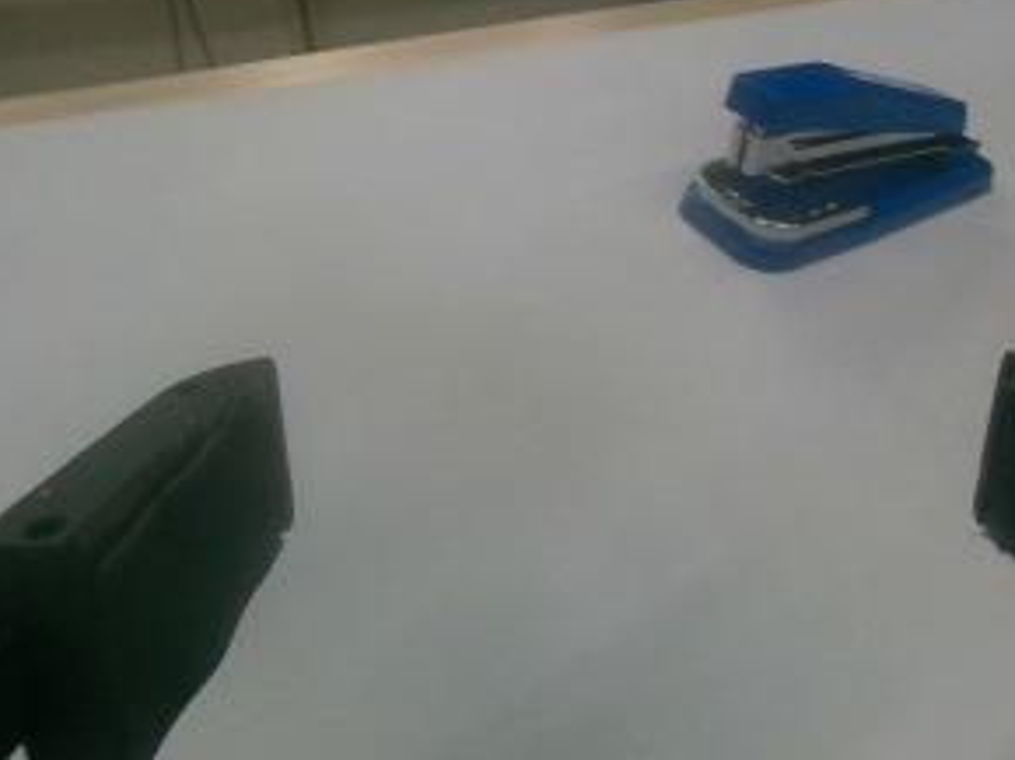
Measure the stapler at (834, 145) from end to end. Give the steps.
Real span ≈ 11.3 cm
Endpoints: (683, 203), (954, 99)
Span in the image = √((954 − 683)² + (203 − 99)²) = 290 px
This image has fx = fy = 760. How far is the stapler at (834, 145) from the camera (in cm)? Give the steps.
Depth = focal length × real span / span in the image = 760 × 11.3 / 290 = 29.6 cm
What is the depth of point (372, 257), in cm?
27.2
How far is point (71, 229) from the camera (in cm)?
28.1
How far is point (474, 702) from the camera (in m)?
0.15
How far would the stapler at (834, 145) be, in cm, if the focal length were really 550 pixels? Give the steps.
Depth = focal length × real span / span in the image = 550 × 11.3 / 290 = 21.4 cm
